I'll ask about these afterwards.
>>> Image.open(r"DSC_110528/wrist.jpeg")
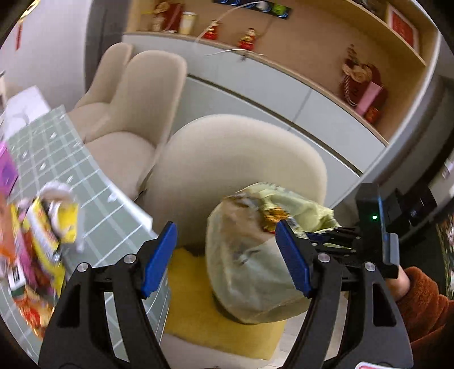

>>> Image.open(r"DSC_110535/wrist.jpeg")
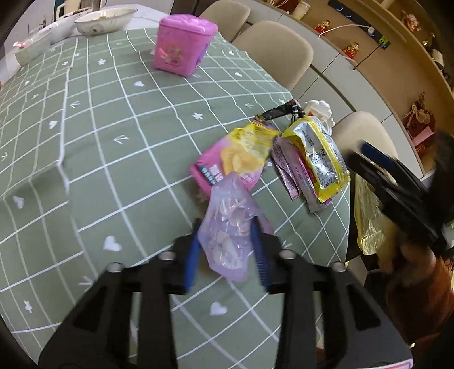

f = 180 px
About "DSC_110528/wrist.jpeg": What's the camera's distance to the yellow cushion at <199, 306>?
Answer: I'd estimate 33.7cm.
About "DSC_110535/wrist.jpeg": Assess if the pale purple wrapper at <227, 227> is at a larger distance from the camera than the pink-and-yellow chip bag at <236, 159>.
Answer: no
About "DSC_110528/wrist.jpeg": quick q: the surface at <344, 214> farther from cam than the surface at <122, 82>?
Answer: yes
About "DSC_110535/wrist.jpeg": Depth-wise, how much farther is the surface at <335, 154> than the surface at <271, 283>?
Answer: About 14.2cm further away.
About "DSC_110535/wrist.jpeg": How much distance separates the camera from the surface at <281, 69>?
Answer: Somewhere near 69.0cm.
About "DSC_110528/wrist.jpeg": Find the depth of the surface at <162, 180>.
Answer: The camera is 28.4cm from the surface at <162, 180>.
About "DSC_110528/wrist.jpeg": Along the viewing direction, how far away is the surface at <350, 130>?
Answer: Roughly 56.4cm.
